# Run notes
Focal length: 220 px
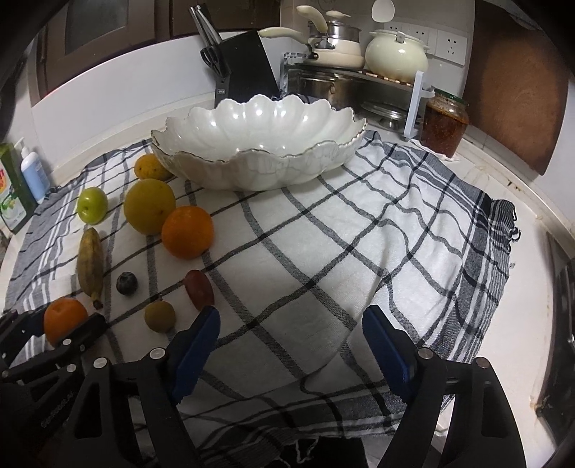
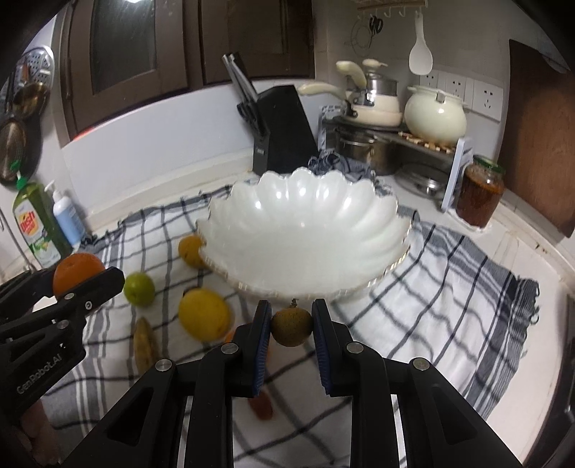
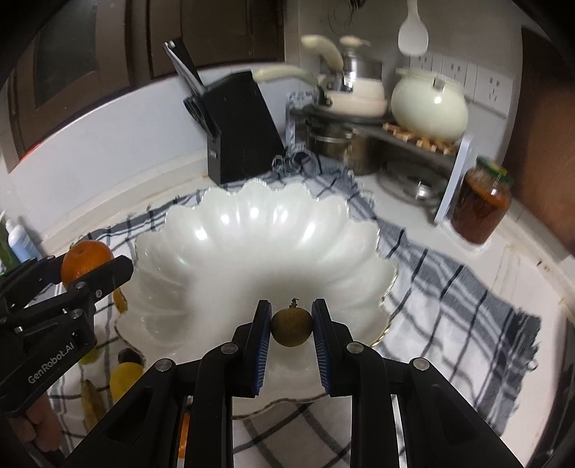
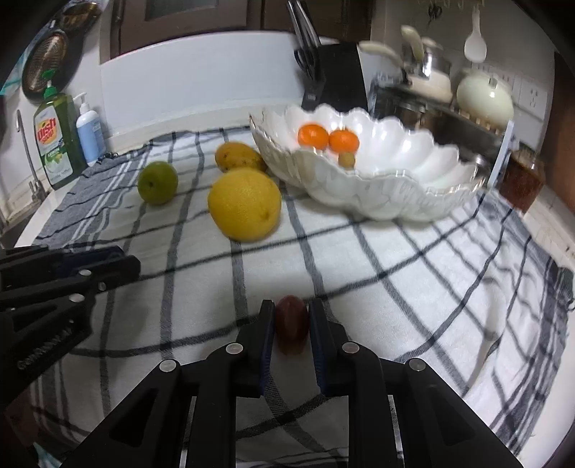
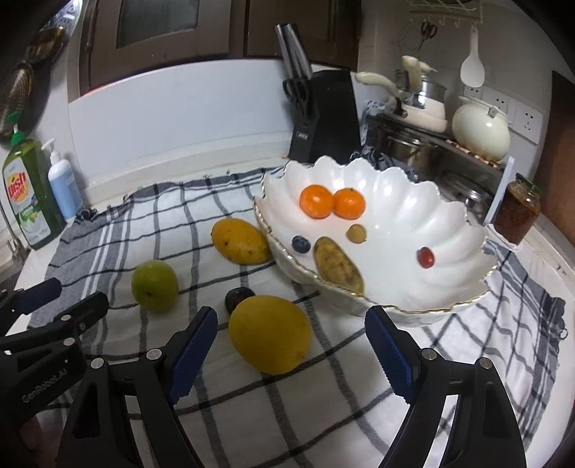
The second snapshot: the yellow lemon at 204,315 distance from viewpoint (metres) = 0.197
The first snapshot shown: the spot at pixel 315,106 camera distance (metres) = 0.327
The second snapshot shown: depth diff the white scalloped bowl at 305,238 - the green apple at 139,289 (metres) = 0.109
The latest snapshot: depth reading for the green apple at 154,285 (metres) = 0.165
